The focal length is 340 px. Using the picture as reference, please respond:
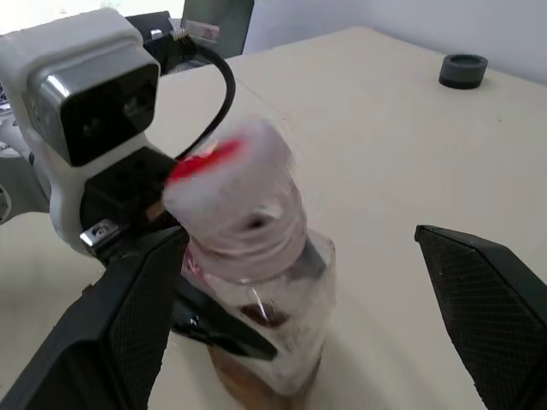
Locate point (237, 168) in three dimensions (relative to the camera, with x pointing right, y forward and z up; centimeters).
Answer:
(-0.9, 8.9, 1.0)

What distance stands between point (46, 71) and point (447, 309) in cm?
14.0

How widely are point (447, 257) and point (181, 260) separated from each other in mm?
70

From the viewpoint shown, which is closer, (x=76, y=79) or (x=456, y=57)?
(x=76, y=79)

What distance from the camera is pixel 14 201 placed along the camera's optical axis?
0.21 meters

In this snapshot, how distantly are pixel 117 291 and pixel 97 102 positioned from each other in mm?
83

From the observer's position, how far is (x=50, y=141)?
12.7 centimetres

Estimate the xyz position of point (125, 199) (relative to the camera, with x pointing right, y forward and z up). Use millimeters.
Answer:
(-62, 142, 3)

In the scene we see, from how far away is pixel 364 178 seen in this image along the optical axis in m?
0.39

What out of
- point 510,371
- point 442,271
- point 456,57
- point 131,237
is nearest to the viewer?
point 510,371

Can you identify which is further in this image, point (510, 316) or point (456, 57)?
point (456, 57)

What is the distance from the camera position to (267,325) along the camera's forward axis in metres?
0.12

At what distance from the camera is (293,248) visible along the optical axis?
0.340 feet

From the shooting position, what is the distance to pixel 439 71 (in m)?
0.61

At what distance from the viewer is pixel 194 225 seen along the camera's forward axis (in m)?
0.09

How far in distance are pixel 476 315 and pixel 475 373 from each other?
0.01 meters

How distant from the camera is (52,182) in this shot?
0.15m

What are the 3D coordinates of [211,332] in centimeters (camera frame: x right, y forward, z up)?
(-2.1, 12.3, -4.7)

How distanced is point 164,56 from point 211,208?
0.10m

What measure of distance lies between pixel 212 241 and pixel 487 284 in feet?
0.22

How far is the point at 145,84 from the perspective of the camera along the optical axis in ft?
0.43

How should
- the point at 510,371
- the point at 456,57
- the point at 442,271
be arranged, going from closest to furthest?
the point at 510,371 < the point at 442,271 < the point at 456,57

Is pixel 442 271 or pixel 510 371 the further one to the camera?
pixel 442 271
